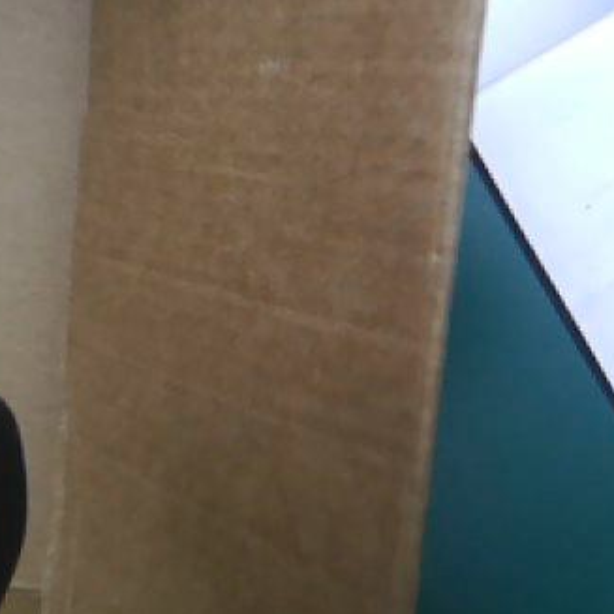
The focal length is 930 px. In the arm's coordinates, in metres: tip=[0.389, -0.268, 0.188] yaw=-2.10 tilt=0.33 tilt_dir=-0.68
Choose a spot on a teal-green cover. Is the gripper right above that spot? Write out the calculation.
Teal-green cover: at (573, 596)
Spot straight below the gripper: (341, 325)
Gap right in the image ≈ 0.062 m
Gap up in the image ≈ -0.071 m
Image right, in the arm's axes = (cos(yaw), sin(yaw)) = (cos(-2.10), sin(-2.10)) = (-0.505, -0.863)
Image up, in the arm's axes = (-sin(yaw), cos(yaw)) = (0.863, -0.505)
Move = gap right × image right + gap up × image up = 0.062 × (-0.505, -0.863) + (-0.071) × (0.863, -0.505) = (-0.093, -0.018) m
Target = tip + move = (0.389, -0.268) + (-0.093, -0.018) = (0.296, -0.286) m
Length of the move = √((-0.093)² + (-0.018)²) = 0.095 m
Lined up (within 0.02 m)? 0.095 ≥ 0.02, so no
